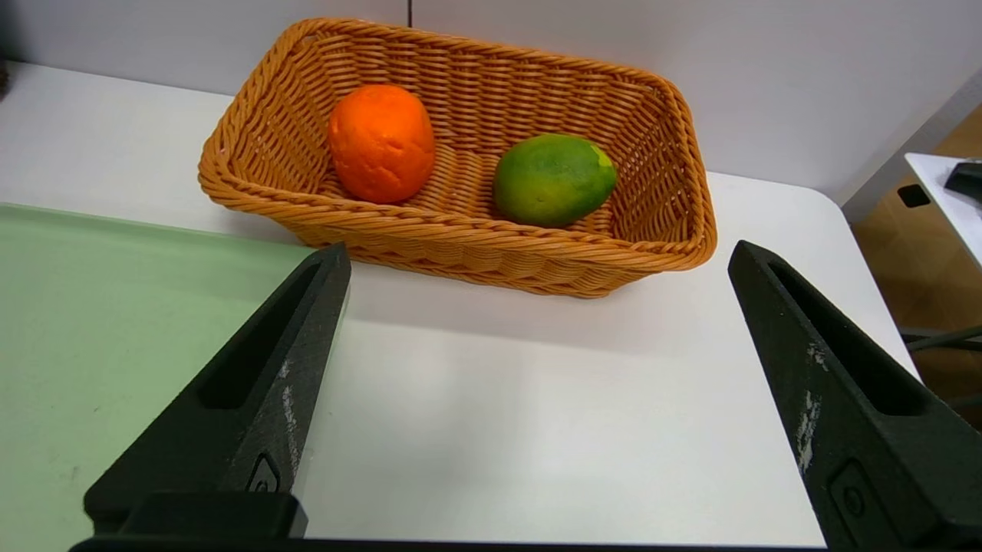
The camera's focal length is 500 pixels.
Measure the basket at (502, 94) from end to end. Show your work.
Physical size ≈ 29.6 cm
Endpoints: (222, 117), (709, 202)
Apparent size = √((709 - 222)² + (202 - 117)²) = 494 px
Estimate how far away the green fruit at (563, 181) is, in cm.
34.3
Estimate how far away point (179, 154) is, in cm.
40.3
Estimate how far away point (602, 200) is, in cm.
34.4
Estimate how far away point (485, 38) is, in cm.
38.5
